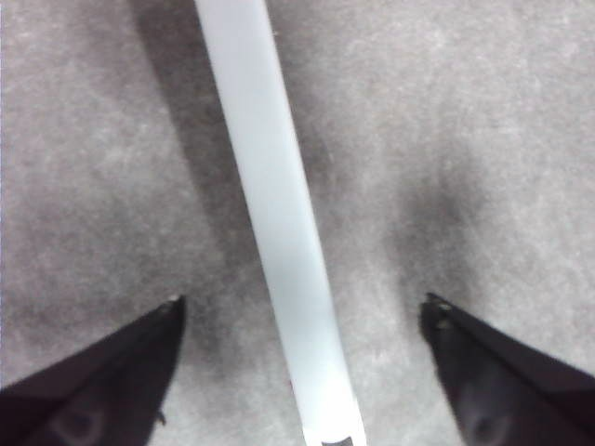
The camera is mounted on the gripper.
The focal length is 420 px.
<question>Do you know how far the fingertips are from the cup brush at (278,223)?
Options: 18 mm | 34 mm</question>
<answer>34 mm</answer>
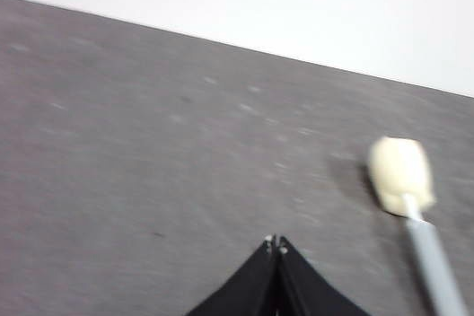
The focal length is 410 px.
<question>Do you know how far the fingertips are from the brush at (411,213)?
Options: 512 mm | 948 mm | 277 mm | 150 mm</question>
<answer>277 mm</answer>
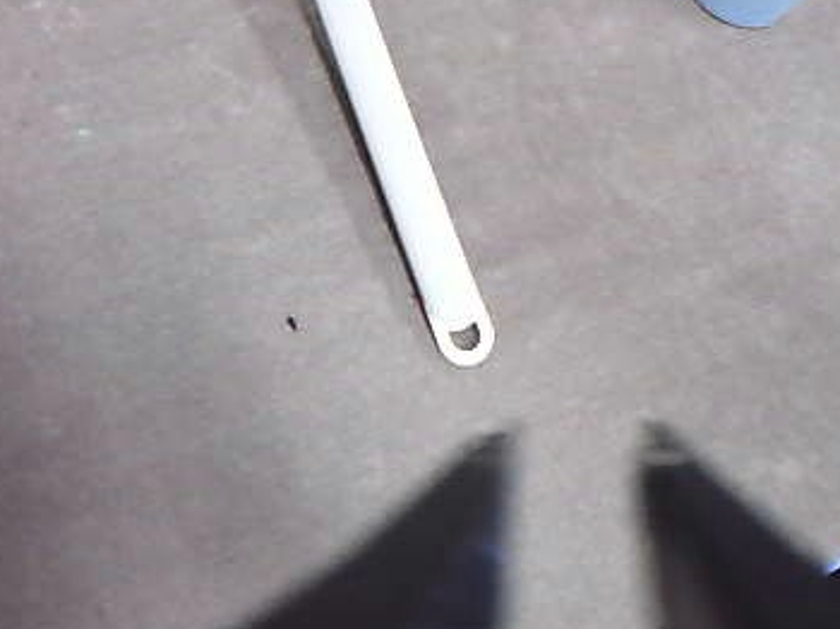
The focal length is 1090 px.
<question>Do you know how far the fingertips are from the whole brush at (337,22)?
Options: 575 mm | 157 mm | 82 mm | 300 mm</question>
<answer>300 mm</answer>
